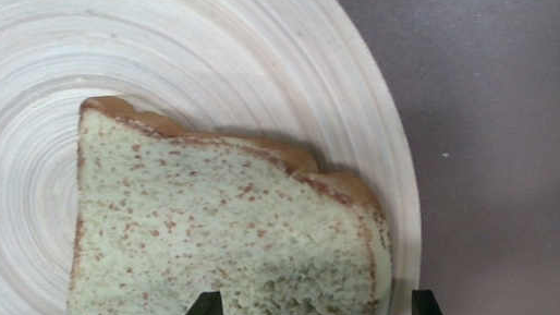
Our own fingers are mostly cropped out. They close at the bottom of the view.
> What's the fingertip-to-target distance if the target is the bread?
5.2 centimetres.
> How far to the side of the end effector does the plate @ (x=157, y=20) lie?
Left 6.5 centimetres.
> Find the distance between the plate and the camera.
17.1 centimetres.
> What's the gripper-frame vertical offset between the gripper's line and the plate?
Up 11.2 centimetres.
